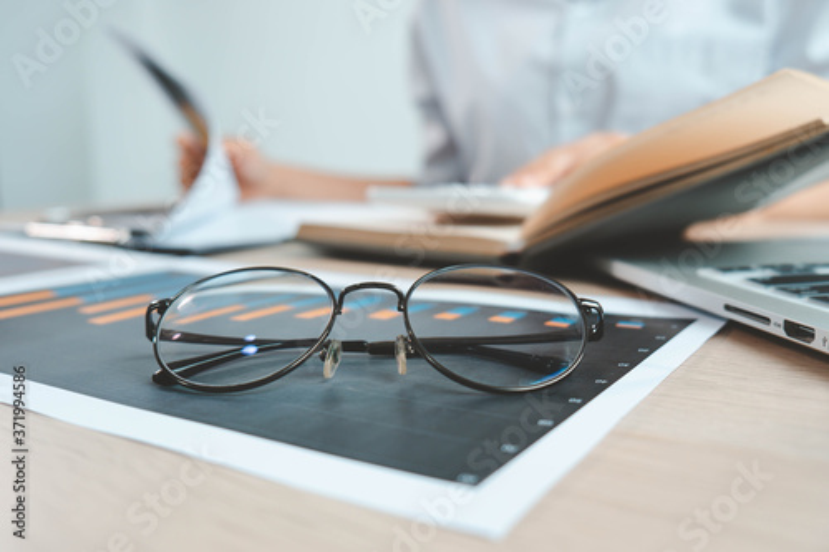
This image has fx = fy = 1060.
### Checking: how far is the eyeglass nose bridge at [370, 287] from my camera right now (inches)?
13.2 in

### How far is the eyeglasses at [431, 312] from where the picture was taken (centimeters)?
34.1 cm

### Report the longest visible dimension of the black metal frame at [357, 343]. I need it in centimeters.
13.2 cm

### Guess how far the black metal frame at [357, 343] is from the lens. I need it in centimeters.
31.3 cm

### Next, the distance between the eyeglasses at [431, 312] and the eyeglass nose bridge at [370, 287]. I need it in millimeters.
22 mm

